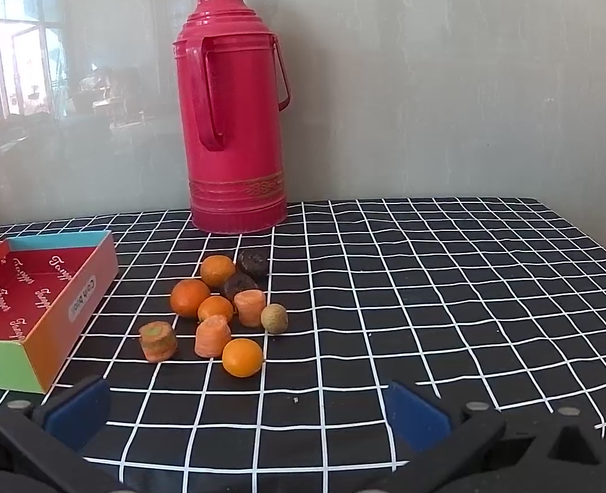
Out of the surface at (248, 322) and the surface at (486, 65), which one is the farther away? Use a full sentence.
Of the surface at (248, 322) and the surface at (486, 65), the one farther from the camera is the surface at (486, 65).
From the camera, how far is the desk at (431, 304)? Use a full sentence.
Looking through the camera, the desk at (431, 304) is about 16.5 inches away.
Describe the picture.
A robot gripper faces a table with a black-and-white grid cloth, holding a pile of small orange fruits, carrot chunks and dark items, with a colorful open box on the left and a tall pinkish-red flask behind.
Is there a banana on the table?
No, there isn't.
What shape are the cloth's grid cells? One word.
Square
